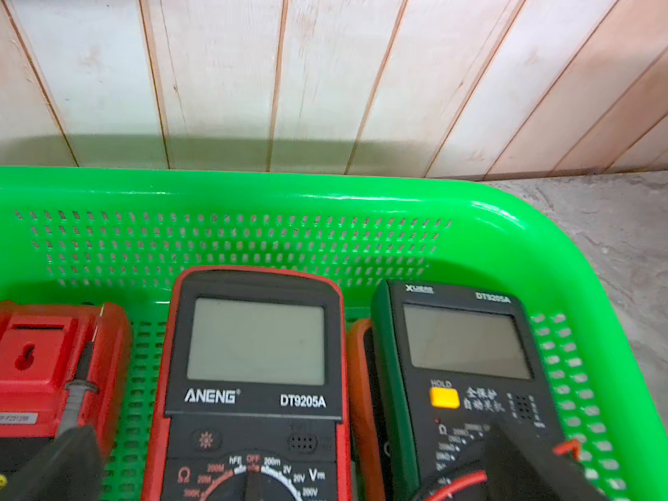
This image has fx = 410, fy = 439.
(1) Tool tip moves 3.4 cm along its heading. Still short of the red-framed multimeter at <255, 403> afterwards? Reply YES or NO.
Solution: YES
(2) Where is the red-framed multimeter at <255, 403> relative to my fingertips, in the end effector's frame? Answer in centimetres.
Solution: 1.6 left, 6.3 down and 6.0 forward
